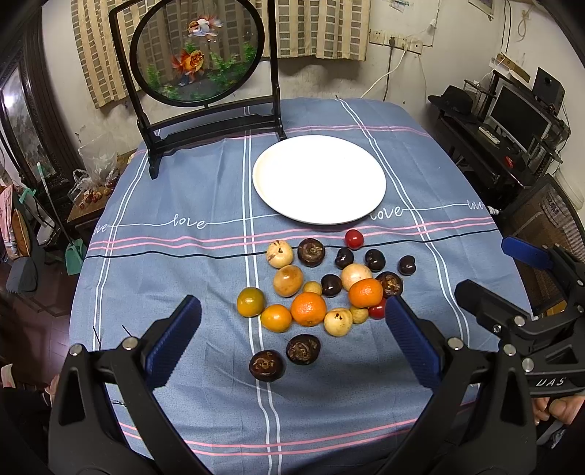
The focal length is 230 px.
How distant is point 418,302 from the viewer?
0.960 feet

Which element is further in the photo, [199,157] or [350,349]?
[199,157]

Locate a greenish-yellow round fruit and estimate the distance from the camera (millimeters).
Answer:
(251,301), 279 millimeters

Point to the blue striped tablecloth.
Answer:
[183, 263]

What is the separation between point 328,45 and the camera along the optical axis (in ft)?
2.328

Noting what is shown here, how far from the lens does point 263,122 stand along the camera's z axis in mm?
524

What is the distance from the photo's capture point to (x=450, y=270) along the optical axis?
0.310 metres

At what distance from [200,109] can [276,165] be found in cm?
24.8

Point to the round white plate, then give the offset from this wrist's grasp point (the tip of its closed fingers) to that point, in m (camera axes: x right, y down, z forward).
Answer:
[319, 179], offset (0.055, -0.140, 0.312)

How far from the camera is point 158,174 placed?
0.478 meters

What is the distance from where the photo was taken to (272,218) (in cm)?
39.2

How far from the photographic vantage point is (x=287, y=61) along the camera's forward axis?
2.925ft

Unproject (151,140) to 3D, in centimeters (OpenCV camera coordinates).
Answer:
(-36.4, -23.7, 46.4)

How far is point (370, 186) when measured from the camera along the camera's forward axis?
42.1 cm

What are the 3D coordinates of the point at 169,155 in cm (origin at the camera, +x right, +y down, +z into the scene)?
(-33.4, -20.7, 51.9)

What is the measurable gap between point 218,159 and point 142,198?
0.672 feet

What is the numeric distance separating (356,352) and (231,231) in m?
0.277

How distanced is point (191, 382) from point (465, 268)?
18.68 inches

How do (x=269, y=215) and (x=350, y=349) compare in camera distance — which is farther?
(x=269, y=215)

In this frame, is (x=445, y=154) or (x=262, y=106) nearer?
(x=445, y=154)
